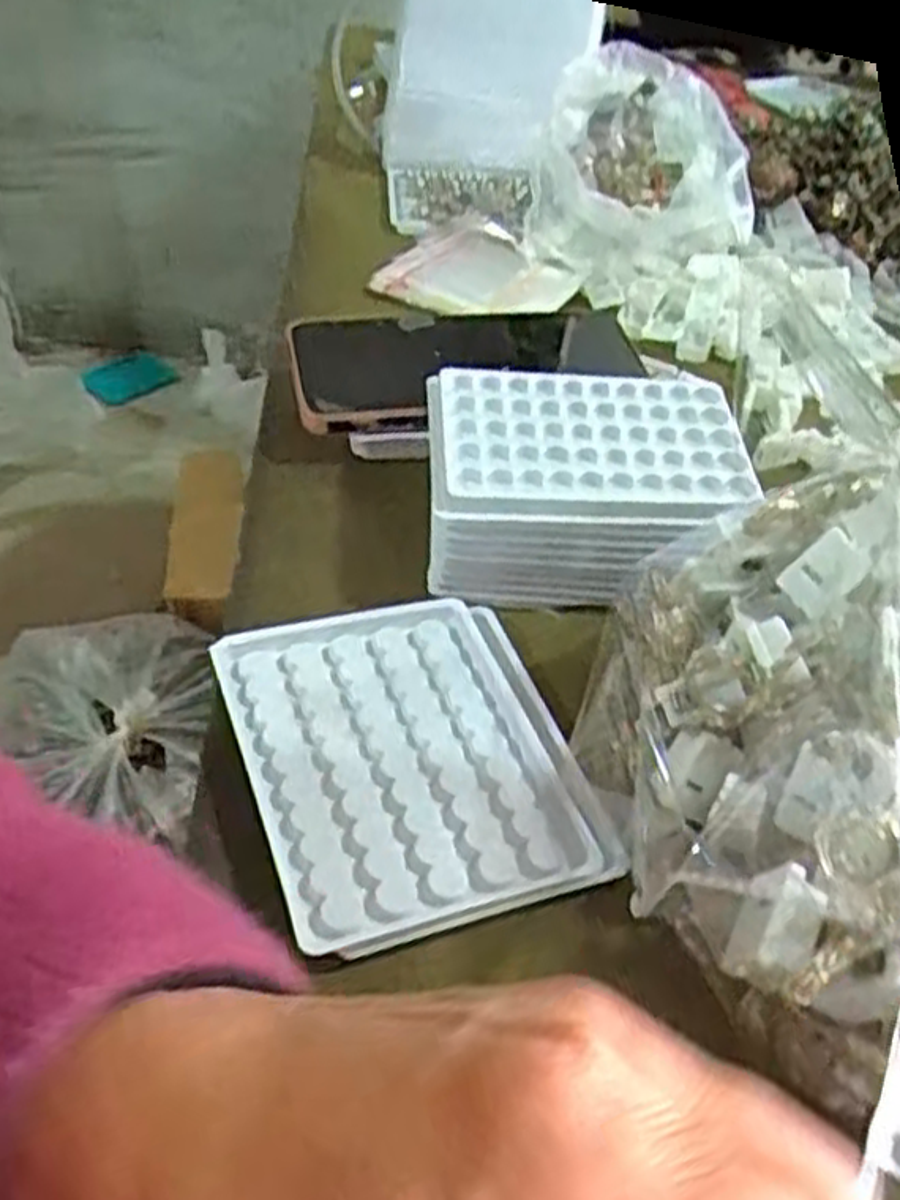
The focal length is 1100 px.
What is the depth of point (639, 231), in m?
0.593
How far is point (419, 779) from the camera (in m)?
0.361
